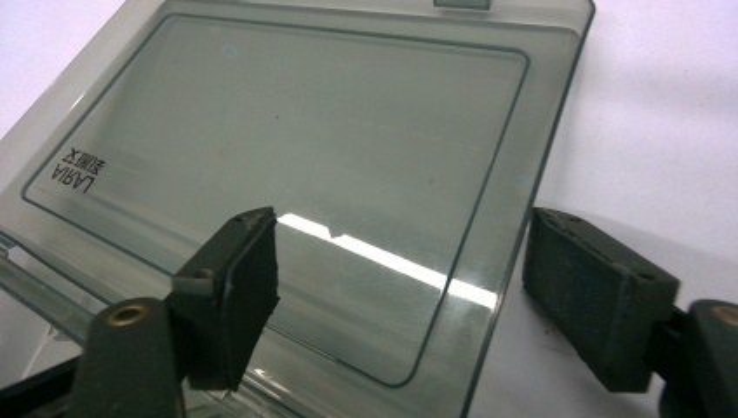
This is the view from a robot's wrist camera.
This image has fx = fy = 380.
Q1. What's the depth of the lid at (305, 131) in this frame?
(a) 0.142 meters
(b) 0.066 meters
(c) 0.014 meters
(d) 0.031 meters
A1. a

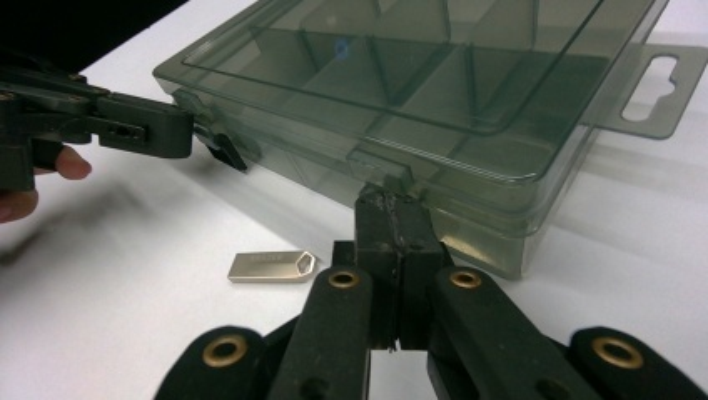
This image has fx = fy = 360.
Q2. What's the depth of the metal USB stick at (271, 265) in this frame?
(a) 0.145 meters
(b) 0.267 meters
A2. a

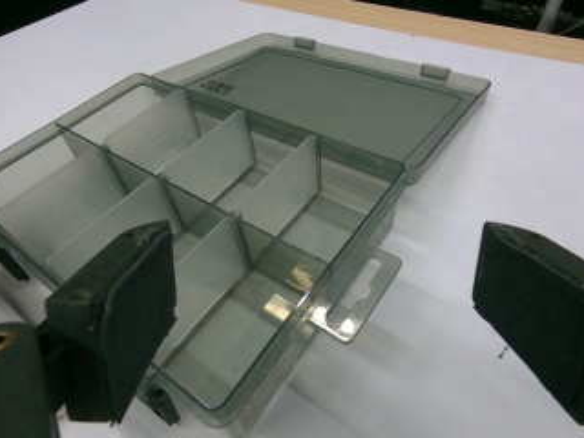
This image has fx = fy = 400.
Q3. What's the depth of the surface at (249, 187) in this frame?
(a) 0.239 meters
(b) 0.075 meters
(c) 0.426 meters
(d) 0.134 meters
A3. a

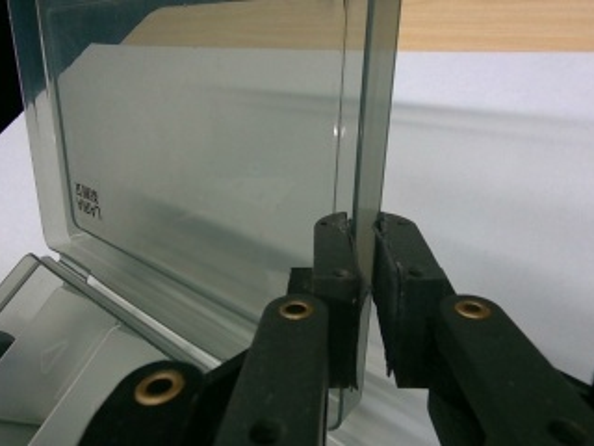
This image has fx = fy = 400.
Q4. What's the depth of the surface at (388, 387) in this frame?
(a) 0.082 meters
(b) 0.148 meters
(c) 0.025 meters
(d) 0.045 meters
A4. b

